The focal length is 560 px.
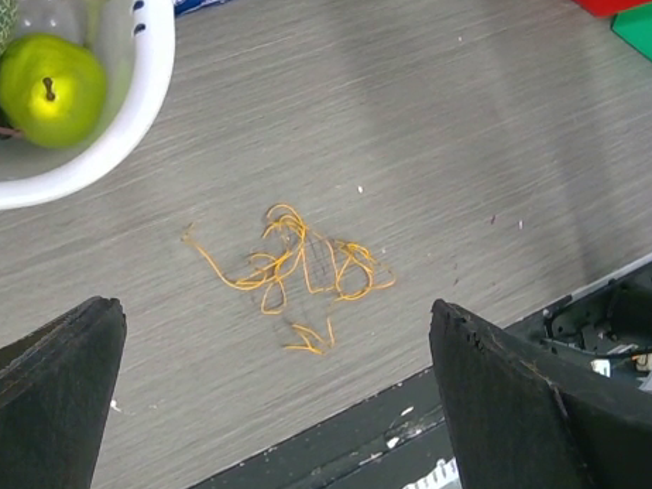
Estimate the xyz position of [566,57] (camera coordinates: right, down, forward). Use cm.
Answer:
(24.5, -19.1, 57.7)

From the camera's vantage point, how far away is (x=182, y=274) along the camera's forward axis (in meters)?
0.45

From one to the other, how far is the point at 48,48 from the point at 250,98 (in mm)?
163

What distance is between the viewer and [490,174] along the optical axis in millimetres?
557

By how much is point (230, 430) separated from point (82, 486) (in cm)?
38.1

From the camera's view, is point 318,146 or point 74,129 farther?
point 318,146

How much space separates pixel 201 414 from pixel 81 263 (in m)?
0.16

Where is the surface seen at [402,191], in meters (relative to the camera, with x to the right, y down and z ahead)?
(0.070, -0.049, 0.520)

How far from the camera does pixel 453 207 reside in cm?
54.4

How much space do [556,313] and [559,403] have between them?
56.7cm

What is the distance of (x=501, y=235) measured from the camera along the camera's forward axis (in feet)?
1.87

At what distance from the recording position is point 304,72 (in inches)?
18.44

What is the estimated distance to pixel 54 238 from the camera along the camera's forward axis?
15.95 inches

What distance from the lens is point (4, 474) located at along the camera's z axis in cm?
8.1

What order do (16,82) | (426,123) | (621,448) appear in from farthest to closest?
1. (426,123)
2. (16,82)
3. (621,448)

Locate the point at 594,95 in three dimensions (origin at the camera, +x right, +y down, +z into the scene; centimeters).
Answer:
(28.2, -15.7, 59.8)

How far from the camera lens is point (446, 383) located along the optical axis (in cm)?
13.4

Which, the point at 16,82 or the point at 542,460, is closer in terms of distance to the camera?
the point at 542,460

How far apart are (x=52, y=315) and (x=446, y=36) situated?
1.378ft

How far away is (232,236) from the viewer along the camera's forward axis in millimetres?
460

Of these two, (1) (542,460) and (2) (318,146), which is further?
(2) (318,146)

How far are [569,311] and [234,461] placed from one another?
0.38 m

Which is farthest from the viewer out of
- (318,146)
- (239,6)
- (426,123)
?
(426,123)
